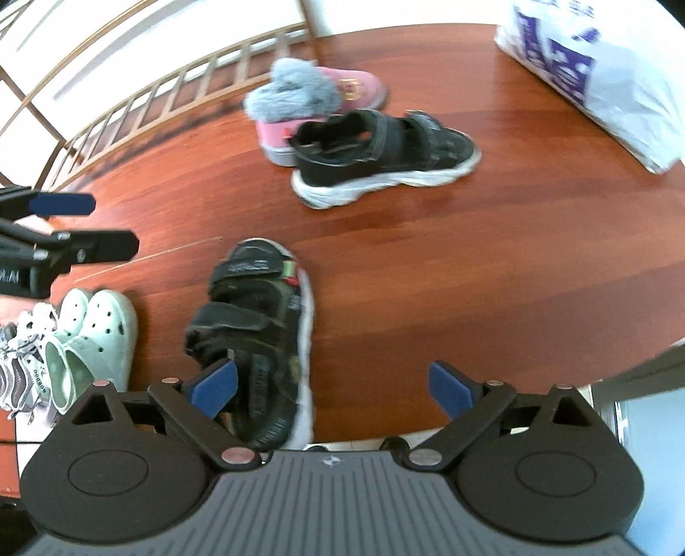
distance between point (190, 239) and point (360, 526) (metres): 0.371
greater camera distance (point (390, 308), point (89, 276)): point (89, 276)
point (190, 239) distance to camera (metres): 0.352
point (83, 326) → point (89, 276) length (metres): 0.127
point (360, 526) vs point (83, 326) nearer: point (360, 526)
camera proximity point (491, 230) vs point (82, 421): point (82, 421)
